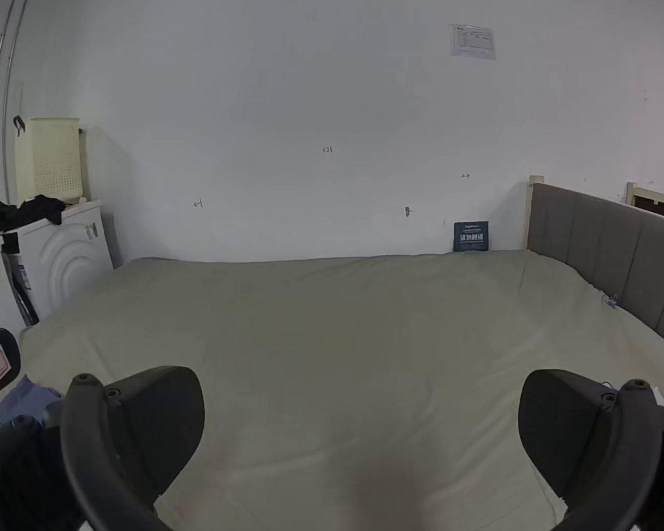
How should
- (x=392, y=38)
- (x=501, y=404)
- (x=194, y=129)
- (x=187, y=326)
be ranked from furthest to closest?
1. (x=194, y=129)
2. (x=392, y=38)
3. (x=187, y=326)
4. (x=501, y=404)

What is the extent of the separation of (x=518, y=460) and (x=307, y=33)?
1.505m

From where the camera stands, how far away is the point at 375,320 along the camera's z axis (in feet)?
2.473

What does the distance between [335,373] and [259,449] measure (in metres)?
0.228

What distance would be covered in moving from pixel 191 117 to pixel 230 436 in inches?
50.53

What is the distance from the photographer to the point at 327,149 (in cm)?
113.6

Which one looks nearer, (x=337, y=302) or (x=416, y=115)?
(x=337, y=302)

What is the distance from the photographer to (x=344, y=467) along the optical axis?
0.376m

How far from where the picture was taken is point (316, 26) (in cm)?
93.4

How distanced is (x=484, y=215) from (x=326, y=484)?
4.037 ft

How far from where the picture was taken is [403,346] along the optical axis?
64.1 centimetres

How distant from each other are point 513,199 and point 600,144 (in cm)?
67.9

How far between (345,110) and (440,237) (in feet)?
2.321

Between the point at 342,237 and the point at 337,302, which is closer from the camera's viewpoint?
the point at 337,302

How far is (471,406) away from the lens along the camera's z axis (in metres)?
0.446

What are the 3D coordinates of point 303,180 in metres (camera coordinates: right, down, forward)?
(-0.129, -0.363, 1.191)

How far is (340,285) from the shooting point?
0.968 meters

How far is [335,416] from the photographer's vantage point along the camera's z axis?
1.555ft

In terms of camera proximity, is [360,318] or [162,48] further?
[162,48]

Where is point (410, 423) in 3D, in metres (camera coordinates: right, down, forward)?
(0.127, 0.279, 0.440)

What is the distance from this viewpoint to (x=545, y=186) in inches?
36.86

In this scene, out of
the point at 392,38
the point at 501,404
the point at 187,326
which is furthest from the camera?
the point at 392,38

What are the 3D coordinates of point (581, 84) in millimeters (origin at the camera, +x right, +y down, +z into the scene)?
(1266, -904, 857)
